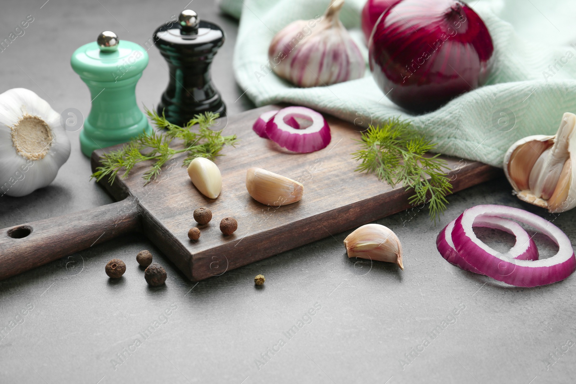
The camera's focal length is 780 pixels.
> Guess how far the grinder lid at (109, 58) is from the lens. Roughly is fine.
Somewhere near 21 in.
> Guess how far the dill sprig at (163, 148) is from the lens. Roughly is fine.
Somewhere near 21 in.
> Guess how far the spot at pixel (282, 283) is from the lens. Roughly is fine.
Somewhere near 19 in.
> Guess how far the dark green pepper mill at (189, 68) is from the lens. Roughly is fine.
Somewhere near 23 in.
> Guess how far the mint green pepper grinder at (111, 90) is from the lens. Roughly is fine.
Somewhere near 21 in.
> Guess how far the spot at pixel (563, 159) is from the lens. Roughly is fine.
Somewhere near 20 in.
